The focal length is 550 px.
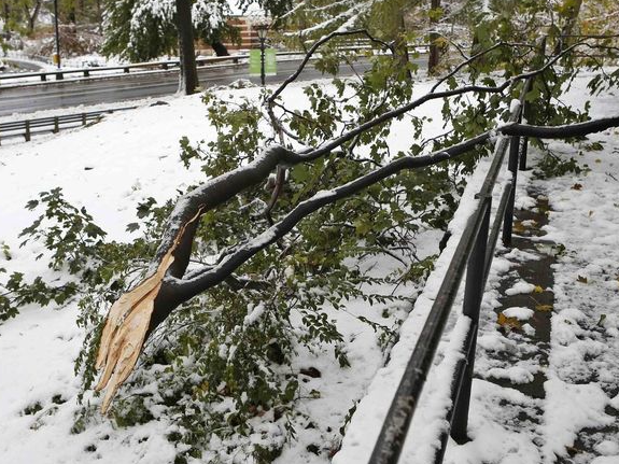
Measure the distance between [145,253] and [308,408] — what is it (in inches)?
91.8

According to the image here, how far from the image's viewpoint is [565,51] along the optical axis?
4.17 meters

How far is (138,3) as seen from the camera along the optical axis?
30.3 metres

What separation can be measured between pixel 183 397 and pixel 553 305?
9.54 ft

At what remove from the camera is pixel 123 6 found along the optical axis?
3069cm

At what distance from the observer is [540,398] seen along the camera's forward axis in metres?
2.57

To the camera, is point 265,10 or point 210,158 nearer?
point 210,158

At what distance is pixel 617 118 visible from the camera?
123 inches

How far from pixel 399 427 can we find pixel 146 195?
1024cm

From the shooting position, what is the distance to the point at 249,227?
5.19m

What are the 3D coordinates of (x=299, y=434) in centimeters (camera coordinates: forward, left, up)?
(402, 7, -148)

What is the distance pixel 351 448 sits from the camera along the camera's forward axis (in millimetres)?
1862

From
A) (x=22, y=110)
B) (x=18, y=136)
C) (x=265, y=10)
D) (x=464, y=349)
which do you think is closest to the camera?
(x=464, y=349)

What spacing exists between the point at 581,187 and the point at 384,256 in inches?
80.9

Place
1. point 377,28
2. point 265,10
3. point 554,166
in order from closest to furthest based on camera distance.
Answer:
point 554,166 → point 377,28 → point 265,10

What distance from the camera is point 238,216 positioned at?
5269 millimetres

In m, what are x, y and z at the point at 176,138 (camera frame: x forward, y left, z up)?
(14.13, 3.47, 2.44)

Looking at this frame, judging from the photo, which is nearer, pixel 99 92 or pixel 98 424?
pixel 98 424

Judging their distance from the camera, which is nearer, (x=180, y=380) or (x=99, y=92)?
(x=180, y=380)

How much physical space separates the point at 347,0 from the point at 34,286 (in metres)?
16.8

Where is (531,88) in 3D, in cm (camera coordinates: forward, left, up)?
(534, -216, 139)

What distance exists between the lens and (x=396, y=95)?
19.1ft

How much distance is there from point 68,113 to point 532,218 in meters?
23.0
